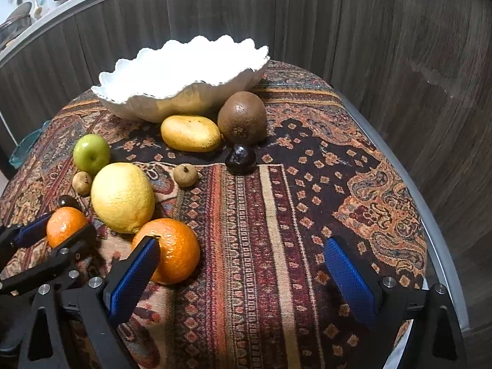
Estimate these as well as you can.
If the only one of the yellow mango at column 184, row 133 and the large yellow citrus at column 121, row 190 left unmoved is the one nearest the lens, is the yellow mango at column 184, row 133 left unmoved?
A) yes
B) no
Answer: B) no
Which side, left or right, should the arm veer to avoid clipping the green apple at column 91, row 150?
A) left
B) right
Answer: B) right
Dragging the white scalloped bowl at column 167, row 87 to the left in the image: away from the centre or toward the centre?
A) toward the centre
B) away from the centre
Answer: B) away from the centre
